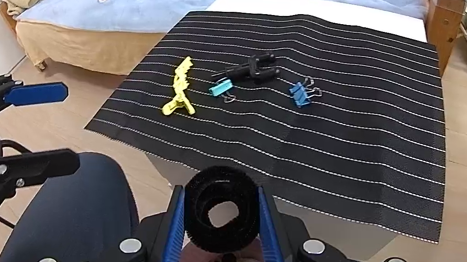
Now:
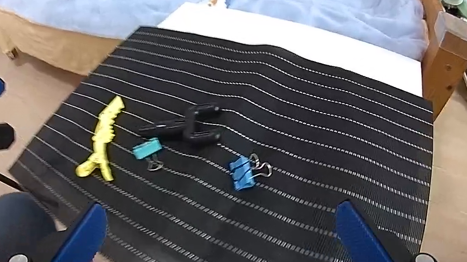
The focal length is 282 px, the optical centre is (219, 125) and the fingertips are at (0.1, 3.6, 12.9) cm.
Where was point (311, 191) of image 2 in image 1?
[355, 104]
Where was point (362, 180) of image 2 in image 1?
[391, 95]
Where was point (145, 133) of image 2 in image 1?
[217, 77]
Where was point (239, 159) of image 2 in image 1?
[296, 84]
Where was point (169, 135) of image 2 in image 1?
[237, 76]
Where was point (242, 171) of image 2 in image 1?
[300, 92]
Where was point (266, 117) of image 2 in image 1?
[310, 60]
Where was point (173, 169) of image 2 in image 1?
[244, 99]
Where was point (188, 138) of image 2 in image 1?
[254, 75]
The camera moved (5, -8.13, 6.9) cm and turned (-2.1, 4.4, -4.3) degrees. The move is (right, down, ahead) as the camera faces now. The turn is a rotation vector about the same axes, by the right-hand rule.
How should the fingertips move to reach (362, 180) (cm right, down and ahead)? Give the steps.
Match in image 1: (391, 95)
Lens distortion: too large to triangulate
Depth by eye ≈ 22.7 cm
Right of the camera ≈ 12.9 cm
Down from the camera ≈ 5.0 cm
Offset = (right, down, depth) - fingertips = (12.9, 5.0, 22.7) - (0.1, 3.6, 12.9) = (12.8, 1.4, 9.8) cm
If I closed now, would that point be between the fingertips? no
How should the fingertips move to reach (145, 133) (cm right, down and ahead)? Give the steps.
Match in image 1: (217, 77)
Lens distortion: small
Without the rotation = (217, 77) rotated by (2.1, -4.4, 4.3) degrees = (199, 65)
Parallax in y = 65 - 133 = -68 px
Pixels from centre = 65 - 125 = -60 px
Depth = (focal length × move down - pixels from centre × move ahead) / parallax = (282 × (-8.13) - (-60) × 6.9) / (-68) = (-2292.66 - (-414)) / (-68) = -1878.66 / (-68) = 27.6 cm
Right of the camera ≈ -7.4 cm
Down from the camera ≈ 0.8 cm
Offset = (right, down, depth) - fingertips = (-7.4, 0.8, 27.6) - (0.1, 3.6, 12.9) = (-7.5, -2.8, 14.7) cm
If I closed now, would that point be between the fingertips? no
